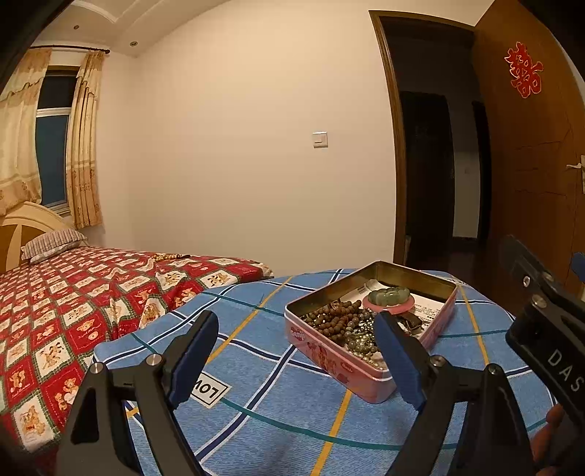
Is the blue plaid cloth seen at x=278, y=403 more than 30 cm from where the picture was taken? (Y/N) N
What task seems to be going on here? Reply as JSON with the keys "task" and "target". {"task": "reaching toward a container, perhaps to pick something out of it", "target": "open pink tin holding beads and other small items"}
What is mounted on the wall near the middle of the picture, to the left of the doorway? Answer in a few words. a white light switch
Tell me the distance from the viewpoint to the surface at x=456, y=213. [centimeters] About 249.4 cm
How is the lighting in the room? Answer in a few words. bright indoors, with a dark doorway
